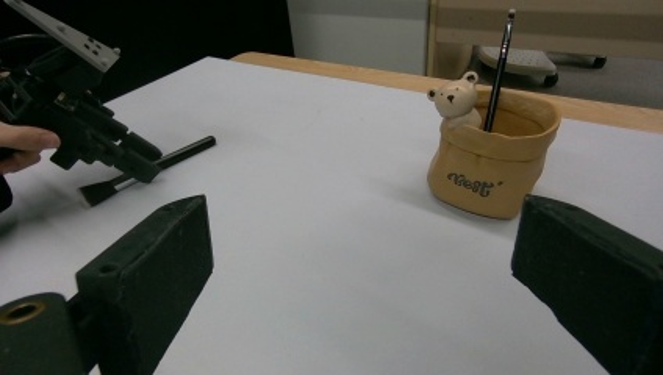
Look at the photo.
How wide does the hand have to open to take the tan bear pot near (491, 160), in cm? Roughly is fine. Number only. 7
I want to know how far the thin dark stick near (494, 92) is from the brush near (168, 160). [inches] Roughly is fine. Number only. 13
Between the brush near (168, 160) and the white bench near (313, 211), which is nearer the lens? white bench
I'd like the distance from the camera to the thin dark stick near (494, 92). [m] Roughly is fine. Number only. 0.26
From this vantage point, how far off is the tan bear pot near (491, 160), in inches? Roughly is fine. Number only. 9
